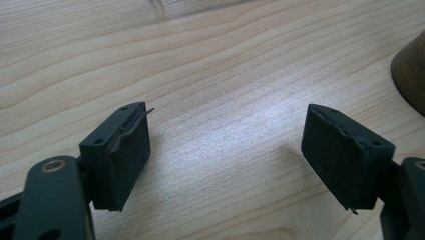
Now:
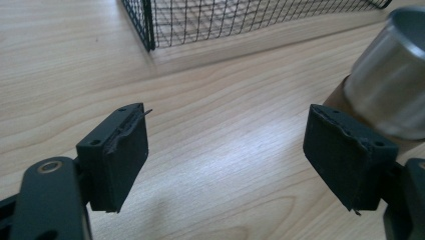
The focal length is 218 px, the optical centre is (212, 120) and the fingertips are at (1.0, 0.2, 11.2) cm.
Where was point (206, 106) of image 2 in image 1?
[233, 59]
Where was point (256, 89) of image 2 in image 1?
[299, 37]
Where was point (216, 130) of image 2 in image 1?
[245, 92]
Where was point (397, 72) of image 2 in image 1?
out of view
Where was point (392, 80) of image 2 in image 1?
out of view
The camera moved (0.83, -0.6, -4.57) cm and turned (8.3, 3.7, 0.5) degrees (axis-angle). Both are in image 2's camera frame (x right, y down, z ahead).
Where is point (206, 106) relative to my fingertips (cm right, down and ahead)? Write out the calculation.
Same point in image 1: (233, 59)
Lens distortion: small
Without the rotation = (233, 59) rotated by (-8.3, -3.7, -0.5) degrees = (218, 92)
Shift in y = 92 − 106 = -14 px
Pixels from centre = 92 − 120 = -28 px
Depth = (focal length × move down − pixels from centre × move ahead) / shift = (218 × (-0.6) − (-28) × (-4.57)) / (-14) = (-130.8 − 127.96) / (-14) = -258.76 / (-14) = 18.5 cm
Right of the camera = (x − centre x) × depth / focal length = (206 − 212) × 18.5 / 218 = -0.5 cm
Down from the camera = (y − centre y) × depth / focal length = (106 − 120) × 18.5 / 218 = -1.2 cm
From the fingertips = (right, down, depth) − fingertips = (-0.5, -1.2, 18.5) − (1.0, 0.2, 11.2) = (-1.5, -1.4, 7.3) cm
Between the fingers? no
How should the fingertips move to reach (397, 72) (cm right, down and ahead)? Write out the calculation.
Same point in image 1: out of view, so can't triangulate
Depth by eye ≈ 12.0 cm
Right of the camera = (x − centre x) × depth / focal length = (397 − 212) × 12.0 / 218 = 10.2 cm
Down from the camera = (y − centre y) × depth / focal length = (72 − 120) × 12.0 / 218 = -2.6 cm
From the fingertips = (right, down, depth) − fingertips = (10.2, -2.6, 12.0) − (1.0, 0.2, 11.2) = (9.2, -2.8, 0.8) cm
Between the fingers? no
